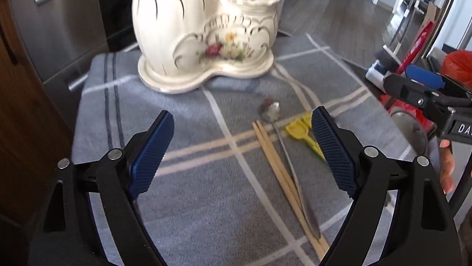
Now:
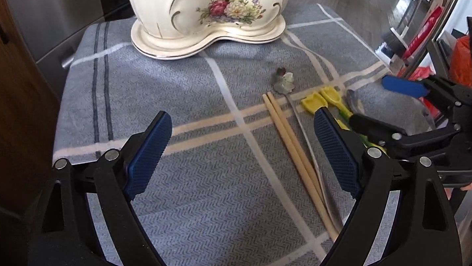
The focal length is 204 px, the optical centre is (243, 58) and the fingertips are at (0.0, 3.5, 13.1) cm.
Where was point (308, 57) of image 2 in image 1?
[293, 89]
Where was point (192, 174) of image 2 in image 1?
[194, 187]
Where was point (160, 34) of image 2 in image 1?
[164, 72]
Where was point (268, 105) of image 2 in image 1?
[256, 131]
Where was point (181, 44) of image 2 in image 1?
[183, 80]
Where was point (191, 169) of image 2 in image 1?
[193, 183]
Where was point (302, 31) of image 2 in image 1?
[289, 62]
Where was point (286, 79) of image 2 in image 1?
[272, 108]
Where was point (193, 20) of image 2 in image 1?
[193, 61]
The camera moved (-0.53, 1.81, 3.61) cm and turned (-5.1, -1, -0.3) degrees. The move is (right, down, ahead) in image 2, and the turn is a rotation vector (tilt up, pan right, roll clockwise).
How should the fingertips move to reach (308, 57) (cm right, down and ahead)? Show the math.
In image 1: (293, 89)
Lens distortion: small
Corrected for the turn = (293, 89) rotated by (5.1, 1, 0.3) degrees = (296, 71)
Shift in y = 71 - 57 = 14 px
Pixels from centre = 71 - 58 = 13 px
Depth = (focal length × move down - pixels from centre × move ahead) / shift = (204 × 1.81 - 13 × 3.61) / 14 = (369.24 - 46.93) / 14 = 322.31 / 14 = 23.0 cm
Right of the camera ≈ 7.6 cm
Down from the camera ≈ 0.0 cm
Offset = (right, down, depth) - fingertips = (7.6, 0.0, 23.0) - (0.0, 3.5, 13.1) = (7.6, -3.5, 9.9) cm
Between the fingers? no
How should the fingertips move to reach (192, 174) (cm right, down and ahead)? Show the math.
In image 1: (194, 187)
Lens distortion: too large to triangulate
Estimated depth ≈ 13.0 cm
Right of the camera ≈ -3.8 cm
Down from the camera ≈ 8.6 cm
Offset = (right, down, depth) - fingertips = (-3.8, 8.6, 13.0) - (0.0, 3.5, 13.1) = (-3.8, 5.1, -0.1) cm
Between the fingers? no
